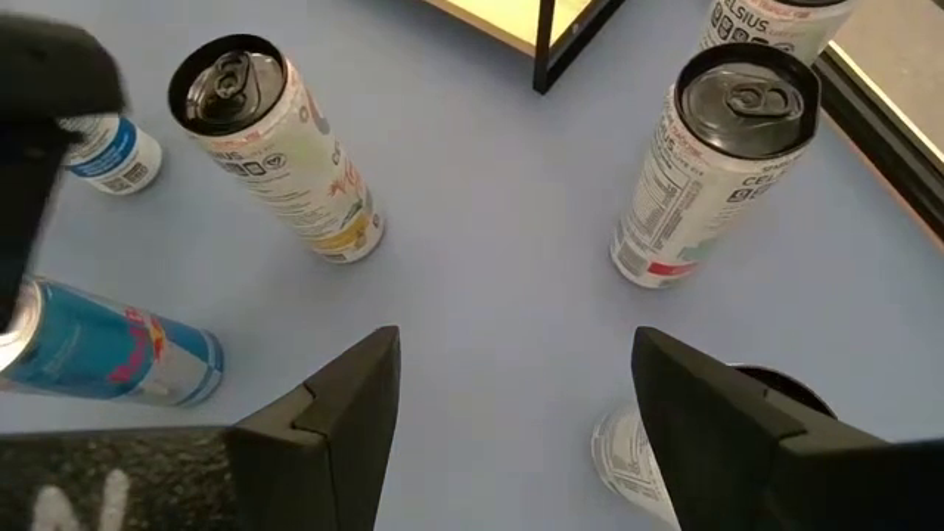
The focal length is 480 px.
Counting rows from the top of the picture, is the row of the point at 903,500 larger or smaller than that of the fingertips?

The row number is larger for the point at 903,500.

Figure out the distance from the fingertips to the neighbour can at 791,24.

The neighbour can at 791,24 is 19.5 cm away.

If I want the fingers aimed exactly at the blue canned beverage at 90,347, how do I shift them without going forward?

18.8 cm to the left and 5.6 cm down.

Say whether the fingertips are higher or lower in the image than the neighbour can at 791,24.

In the image, the fingertips appear lower than the neighbour can at 791,24.

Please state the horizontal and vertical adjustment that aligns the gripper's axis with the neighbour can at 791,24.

Move 12.2 cm to the right and 8.0 cm up.

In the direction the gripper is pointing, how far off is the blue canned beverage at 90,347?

Around 9.5 cm forward.

